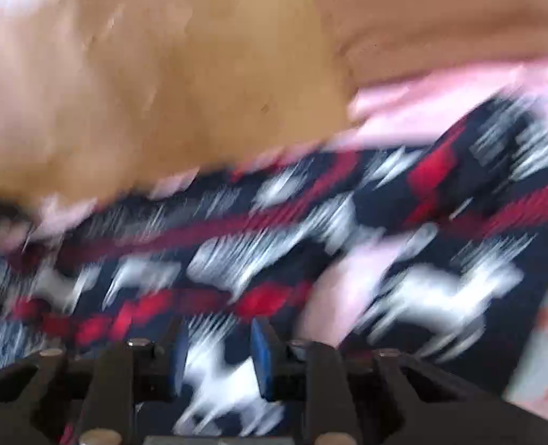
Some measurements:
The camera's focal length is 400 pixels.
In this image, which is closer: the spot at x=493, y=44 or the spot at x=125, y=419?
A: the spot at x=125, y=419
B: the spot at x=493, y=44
A
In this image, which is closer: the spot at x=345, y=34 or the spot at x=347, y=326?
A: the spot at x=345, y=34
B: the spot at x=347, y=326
B
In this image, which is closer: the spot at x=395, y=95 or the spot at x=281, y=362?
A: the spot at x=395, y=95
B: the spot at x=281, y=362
B
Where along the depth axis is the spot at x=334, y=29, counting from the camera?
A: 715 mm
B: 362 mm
B
